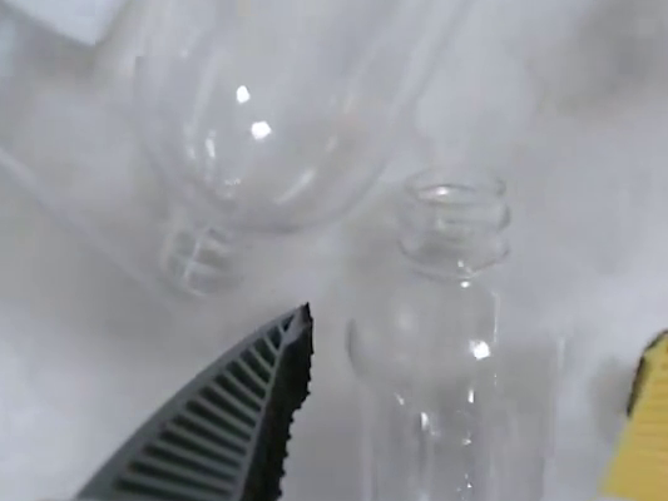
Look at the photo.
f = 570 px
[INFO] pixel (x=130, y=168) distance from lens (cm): 11.2
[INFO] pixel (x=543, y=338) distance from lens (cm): 12.7
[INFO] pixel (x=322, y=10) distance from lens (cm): 9.4
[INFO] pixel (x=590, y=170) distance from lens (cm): 10.6
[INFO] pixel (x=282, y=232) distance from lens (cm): 11.7
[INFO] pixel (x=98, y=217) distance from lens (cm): 11.8
